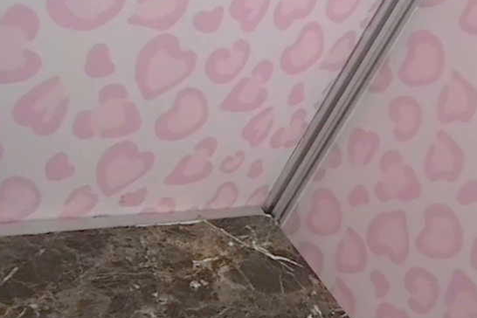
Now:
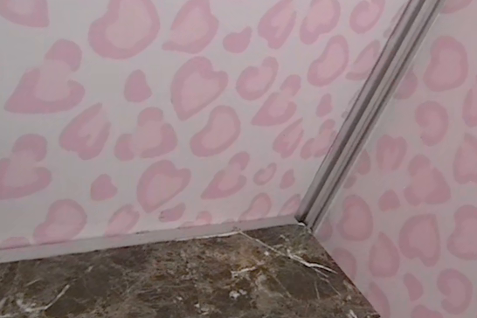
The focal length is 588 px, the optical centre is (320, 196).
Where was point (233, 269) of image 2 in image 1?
[195, 258]
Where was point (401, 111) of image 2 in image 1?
[374, 104]
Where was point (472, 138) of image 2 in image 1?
[445, 135]
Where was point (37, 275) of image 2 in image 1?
out of view
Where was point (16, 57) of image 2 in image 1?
out of view
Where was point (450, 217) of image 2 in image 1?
[420, 214]
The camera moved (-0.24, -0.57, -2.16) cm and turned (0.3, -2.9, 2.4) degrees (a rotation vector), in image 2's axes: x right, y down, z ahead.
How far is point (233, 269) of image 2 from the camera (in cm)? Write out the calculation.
In image 1: (195, 258)
Lens distortion: small
Without the rotation = (195, 258) rotated by (-0.3, 2.9, -2.4) degrees = (228, 265)
Disparity in x = 228 - 233 = -5 px, too small to triangulate
Depth ≈ 75.1 cm
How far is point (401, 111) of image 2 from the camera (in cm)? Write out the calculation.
In image 1: (374, 104)
Lens distortion: small, but non-square pixels can throw off triangulation
Depth ≈ 86.5 cm
